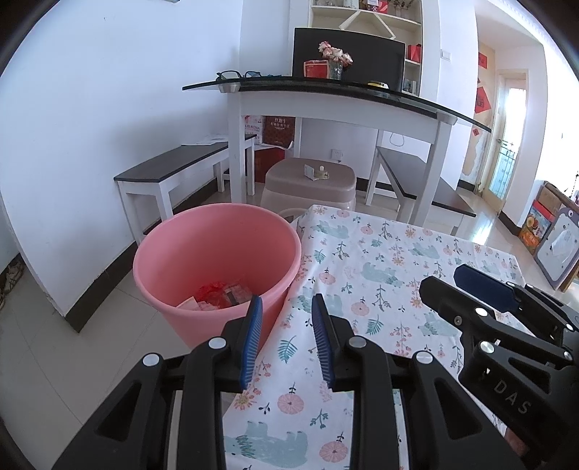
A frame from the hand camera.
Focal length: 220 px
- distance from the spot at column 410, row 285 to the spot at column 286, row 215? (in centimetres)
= 42.8
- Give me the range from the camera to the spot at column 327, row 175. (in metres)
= 0.632
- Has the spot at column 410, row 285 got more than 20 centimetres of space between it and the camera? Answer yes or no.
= yes
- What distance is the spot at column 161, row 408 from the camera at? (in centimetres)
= 4.9
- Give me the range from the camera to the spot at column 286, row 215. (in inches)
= 25.4
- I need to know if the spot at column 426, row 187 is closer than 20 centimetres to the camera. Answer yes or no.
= no
